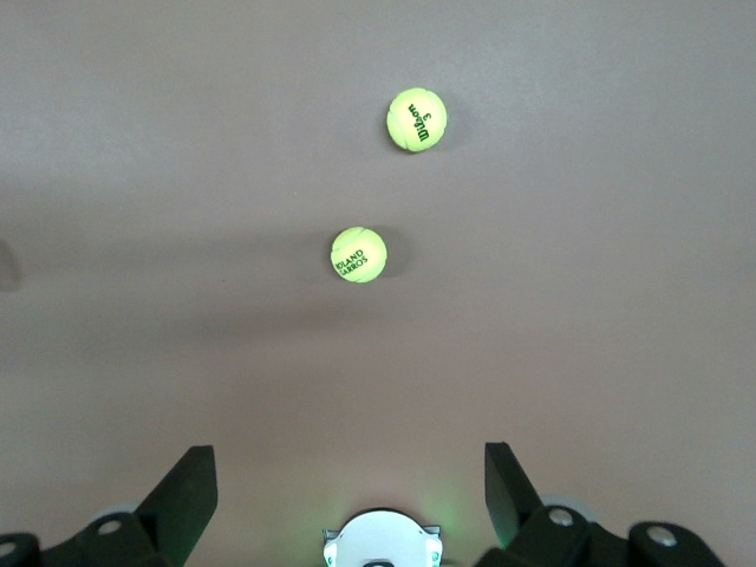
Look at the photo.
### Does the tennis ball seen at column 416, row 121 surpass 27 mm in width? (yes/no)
Yes

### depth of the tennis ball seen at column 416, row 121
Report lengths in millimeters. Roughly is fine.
497

